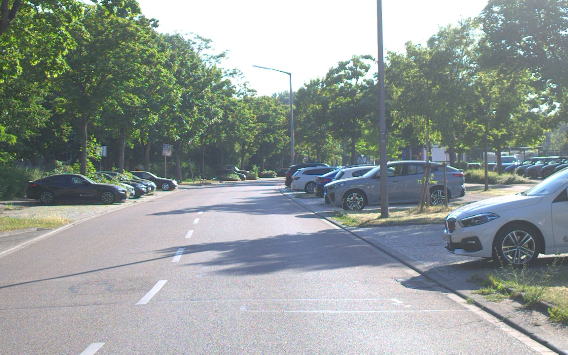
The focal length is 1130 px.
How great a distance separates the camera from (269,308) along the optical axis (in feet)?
41.8

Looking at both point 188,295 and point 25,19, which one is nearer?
point 188,295

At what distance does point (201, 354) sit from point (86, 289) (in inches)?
254

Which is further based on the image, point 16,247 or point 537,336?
point 16,247

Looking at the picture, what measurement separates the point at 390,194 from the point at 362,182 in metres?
0.97

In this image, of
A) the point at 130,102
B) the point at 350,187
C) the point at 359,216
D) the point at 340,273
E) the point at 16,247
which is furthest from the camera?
the point at 130,102

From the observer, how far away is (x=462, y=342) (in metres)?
10.1

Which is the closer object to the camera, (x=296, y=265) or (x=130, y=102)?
(x=296, y=265)

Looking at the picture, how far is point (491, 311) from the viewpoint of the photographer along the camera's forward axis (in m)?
12.4

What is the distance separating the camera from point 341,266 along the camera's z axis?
1824cm

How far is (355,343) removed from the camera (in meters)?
10.2

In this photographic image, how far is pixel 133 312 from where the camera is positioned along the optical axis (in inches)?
494

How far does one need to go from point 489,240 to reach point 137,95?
43.9 m

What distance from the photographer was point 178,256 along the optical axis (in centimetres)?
2037

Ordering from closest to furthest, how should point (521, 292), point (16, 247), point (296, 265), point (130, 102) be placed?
point (521, 292), point (296, 265), point (16, 247), point (130, 102)

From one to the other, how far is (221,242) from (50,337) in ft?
42.3

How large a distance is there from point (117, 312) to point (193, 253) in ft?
27.7

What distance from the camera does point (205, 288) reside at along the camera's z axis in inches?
601

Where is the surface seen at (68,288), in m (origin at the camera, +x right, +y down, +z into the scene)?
(-3.07, 1.57, 16.15)

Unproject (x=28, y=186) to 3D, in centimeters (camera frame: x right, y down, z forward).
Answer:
(-1361, 46, 6012)

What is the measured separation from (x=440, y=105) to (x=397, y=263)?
46.8ft

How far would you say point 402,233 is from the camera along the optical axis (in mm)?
25638

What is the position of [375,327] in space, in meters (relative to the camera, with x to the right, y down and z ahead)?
(0.91, 1.47, 11.19)
